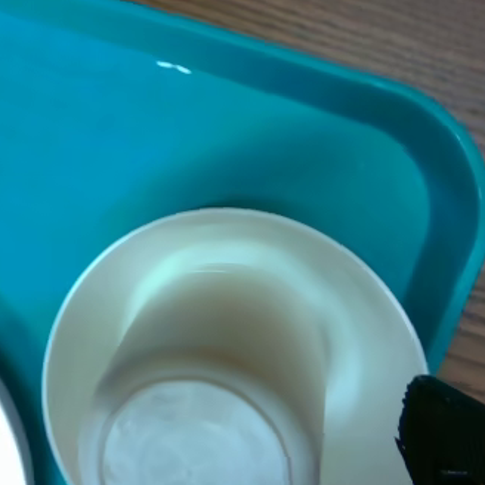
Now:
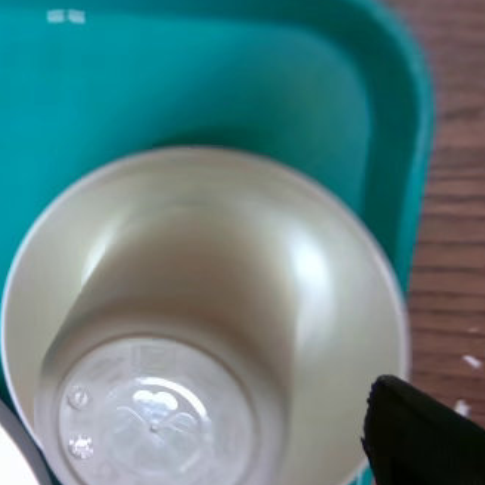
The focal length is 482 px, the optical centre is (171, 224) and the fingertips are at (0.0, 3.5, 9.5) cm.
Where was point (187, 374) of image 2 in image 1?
[225, 417]
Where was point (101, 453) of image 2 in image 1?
[134, 478]
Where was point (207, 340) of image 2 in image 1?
[246, 388]
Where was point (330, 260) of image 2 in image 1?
[365, 343]
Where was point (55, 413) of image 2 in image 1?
[104, 434]
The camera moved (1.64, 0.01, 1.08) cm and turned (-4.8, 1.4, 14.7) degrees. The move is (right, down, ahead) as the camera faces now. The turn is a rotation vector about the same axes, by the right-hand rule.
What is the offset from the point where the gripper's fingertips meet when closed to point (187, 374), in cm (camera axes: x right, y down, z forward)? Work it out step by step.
In image 1: (225, 417)
Lens distortion: small
Corrected for the turn = (225, 417) rotated by (4.8, -1.4, -14.7) degrees = (253, 354)
Shift in x = 253 - 187 = 66 px
Pixels from centre = 253 - 171 = 82 px
Depth = (focal length × move right - pixels from centre × move ahead) / shift = (482 × 1.64 - 82 × 1.08) / 66 = (790.48 - 88.56) / 66 = 701.92 / 66 = 10.6 cm
Right of the camera = (x - centre x) × depth / focal length = (187 - 171) × 10.6 / 482 = 0.4 cm
Down from the camera = (y - centre y) × depth / focal length = (374 - 224) × 10.6 / 482 = 3.3 cm
Offset = (right, down, depth) - fingertips = (0.4, 3.3, 10.6) - (0.0, 3.5, 9.5) = (0.4, -0.2, 1.1) cm
Between the fingers? maybe
